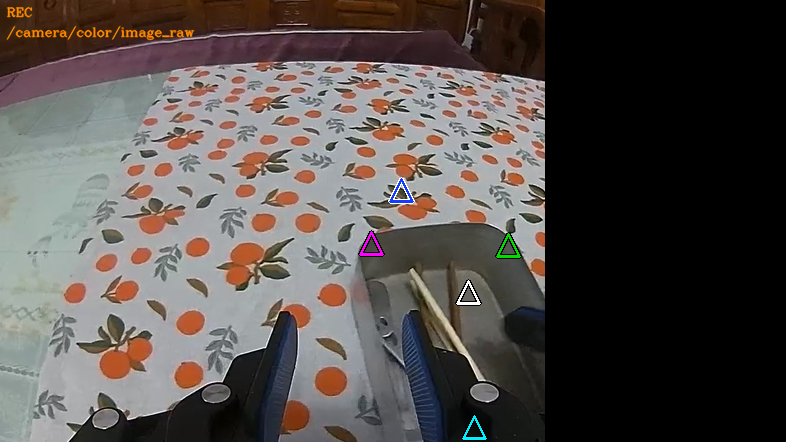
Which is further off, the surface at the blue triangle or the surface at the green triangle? surface at the blue triangle
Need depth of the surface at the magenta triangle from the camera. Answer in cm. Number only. 25.6
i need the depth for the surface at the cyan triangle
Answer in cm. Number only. 6.4
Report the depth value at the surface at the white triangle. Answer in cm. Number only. 26.9
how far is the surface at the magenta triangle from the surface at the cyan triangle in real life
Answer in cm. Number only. 19.6
